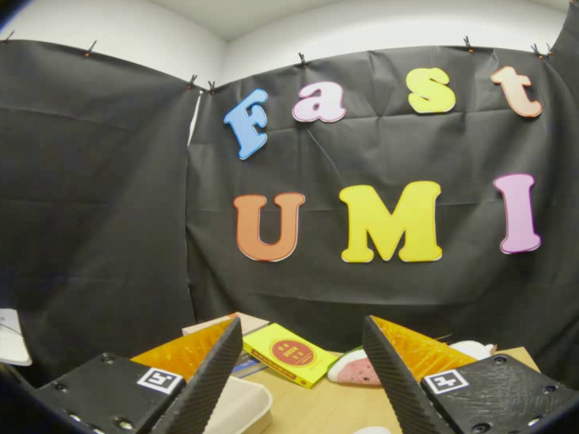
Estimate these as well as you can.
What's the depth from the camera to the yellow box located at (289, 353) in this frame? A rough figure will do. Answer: 65 centimeters
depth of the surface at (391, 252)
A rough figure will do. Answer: 81 centimeters
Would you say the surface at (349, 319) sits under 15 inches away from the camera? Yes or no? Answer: No
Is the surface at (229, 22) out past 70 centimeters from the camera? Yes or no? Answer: Yes
